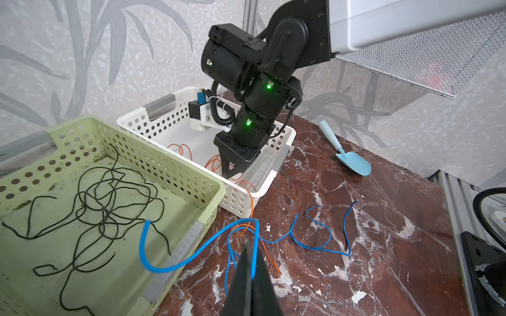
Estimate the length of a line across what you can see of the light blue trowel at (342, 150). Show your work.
Real span ≈ 18.1 cm
Edges: (320, 129), (368, 174)
Apparent span = √((368 - 320)² + (174 - 129)²) = 66 px
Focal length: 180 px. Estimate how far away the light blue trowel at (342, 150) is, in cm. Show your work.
Distance = focal length · real span / apparent span = 180 · 18.1 / 66 = 49.4 cm
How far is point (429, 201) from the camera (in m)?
0.431
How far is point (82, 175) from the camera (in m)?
0.321
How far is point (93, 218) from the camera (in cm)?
27.3
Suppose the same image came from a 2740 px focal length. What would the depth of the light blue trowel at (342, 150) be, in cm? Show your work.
Distance = focal length · real span / apparent span = 2740 · 18.1 / 66 = 751.4 cm
